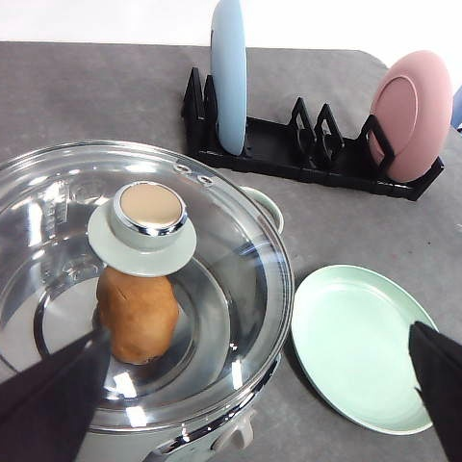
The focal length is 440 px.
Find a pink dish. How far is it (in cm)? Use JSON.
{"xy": [413, 98], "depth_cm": 64.5}
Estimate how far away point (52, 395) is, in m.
0.09
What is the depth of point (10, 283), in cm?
35.5
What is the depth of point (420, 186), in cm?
74.0
